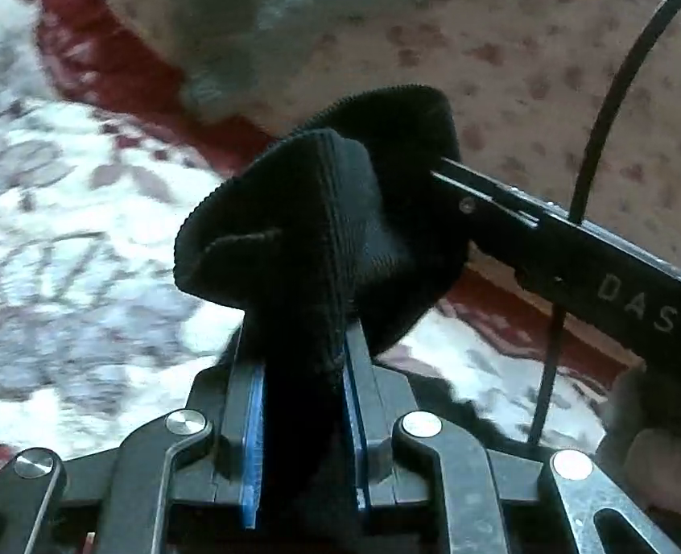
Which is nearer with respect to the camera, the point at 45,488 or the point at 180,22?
the point at 45,488

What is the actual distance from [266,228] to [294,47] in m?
0.438

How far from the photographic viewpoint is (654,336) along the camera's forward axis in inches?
3.58

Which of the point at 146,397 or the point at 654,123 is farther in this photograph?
the point at 654,123

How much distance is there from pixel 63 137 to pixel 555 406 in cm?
50.5

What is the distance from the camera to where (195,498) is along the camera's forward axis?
0.229ft

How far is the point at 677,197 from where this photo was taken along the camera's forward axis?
58.5cm

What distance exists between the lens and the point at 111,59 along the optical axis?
0.452m

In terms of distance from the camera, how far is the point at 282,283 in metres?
0.103

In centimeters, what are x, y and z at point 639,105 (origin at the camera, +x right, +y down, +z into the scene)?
(40.1, -21.0, 54.0)

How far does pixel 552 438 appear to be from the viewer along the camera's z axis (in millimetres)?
389

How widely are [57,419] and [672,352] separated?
24.7cm

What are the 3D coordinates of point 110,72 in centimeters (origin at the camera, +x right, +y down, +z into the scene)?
(-24.2, -21.2, 44.9)

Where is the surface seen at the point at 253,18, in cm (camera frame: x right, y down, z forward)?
(-8.7, -26.5, 45.6)

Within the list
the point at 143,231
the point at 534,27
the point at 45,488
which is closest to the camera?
the point at 45,488

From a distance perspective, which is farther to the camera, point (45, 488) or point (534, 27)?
point (534, 27)

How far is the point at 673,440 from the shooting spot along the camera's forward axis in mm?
121

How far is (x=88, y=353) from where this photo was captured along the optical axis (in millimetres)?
242

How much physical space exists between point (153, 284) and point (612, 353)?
23.34 inches

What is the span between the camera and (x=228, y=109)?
48.4cm

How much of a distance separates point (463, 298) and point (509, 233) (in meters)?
0.393

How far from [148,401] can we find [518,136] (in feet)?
1.605

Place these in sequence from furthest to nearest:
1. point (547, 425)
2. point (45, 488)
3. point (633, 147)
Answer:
point (633, 147)
point (547, 425)
point (45, 488)
